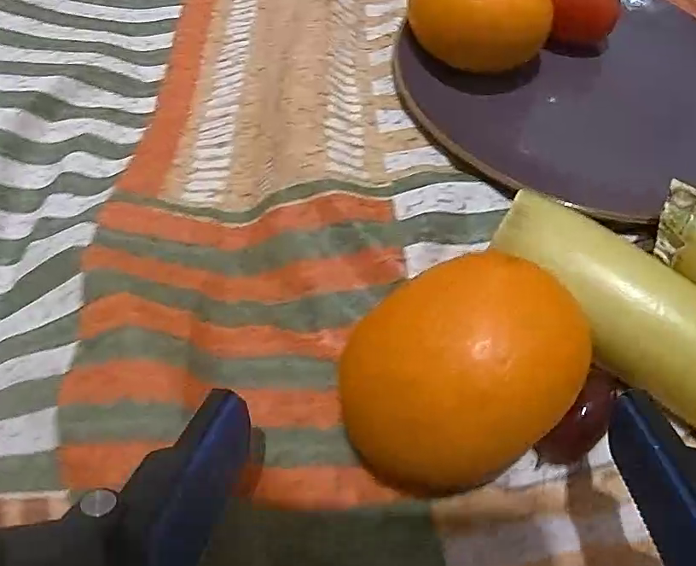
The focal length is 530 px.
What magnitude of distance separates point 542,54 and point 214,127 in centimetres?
16.5

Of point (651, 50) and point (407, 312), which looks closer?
point (407, 312)

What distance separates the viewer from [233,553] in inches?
4.37

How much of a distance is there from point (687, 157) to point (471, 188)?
10.6 cm

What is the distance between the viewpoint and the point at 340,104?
0.212 metres

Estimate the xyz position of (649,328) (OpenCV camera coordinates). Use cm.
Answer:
(8.2, 1.3, 12.6)

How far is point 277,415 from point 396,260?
6.1 centimetres

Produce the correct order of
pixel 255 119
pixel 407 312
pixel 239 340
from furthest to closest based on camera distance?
pixel 255 119, pixel 239 340, pixel 407 312

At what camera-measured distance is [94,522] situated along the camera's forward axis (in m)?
0.072

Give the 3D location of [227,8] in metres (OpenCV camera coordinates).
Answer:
(-0.074, -0.152, 0.264)

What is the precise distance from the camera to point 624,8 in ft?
0.795

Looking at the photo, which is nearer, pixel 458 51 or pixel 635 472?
pixel 635 472

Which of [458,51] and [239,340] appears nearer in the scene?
[239,340]

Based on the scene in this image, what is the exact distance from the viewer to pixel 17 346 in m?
0.161

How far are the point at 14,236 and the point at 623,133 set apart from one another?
26.9 cm

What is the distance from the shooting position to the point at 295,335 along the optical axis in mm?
162

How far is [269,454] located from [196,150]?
0.449ft

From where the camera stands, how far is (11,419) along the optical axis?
141 millimetres

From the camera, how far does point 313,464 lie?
135mm

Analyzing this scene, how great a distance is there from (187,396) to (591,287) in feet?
0.375

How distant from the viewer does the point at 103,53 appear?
0.241 m

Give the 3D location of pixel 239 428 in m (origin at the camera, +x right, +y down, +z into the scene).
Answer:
(-0.024, 0.031, 0.109)

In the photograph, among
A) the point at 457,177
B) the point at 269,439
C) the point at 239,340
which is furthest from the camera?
the point at 457,177
